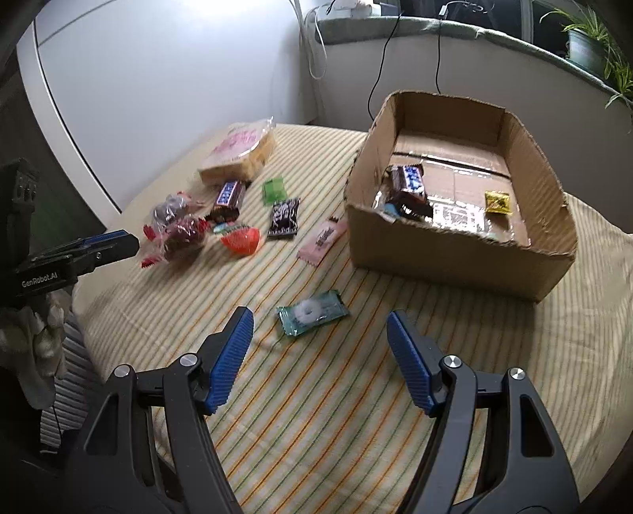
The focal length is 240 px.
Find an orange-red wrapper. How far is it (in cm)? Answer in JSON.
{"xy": [241, 239], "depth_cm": 20.6}
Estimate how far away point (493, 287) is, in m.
0.135
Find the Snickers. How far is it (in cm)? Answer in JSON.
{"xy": [409, 183], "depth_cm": 19.3}
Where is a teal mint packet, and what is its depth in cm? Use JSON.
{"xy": [312, 312], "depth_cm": 16.3}
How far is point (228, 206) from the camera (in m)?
0.236
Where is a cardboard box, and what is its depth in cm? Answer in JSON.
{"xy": [454, 253], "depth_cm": 12.5}
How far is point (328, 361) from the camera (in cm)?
14.2
